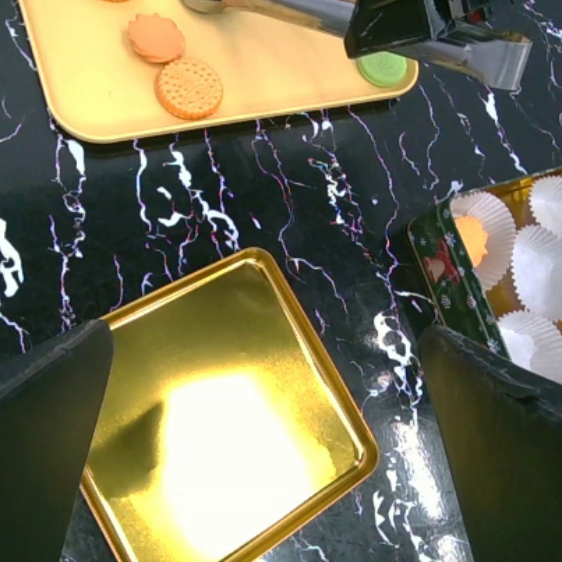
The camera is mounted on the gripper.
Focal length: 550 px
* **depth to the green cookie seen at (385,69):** 46.2 cm
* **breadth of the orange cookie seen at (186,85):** 4.9 cm
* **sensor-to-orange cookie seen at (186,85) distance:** 39.6 cm
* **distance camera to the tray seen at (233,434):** 35.3 cm
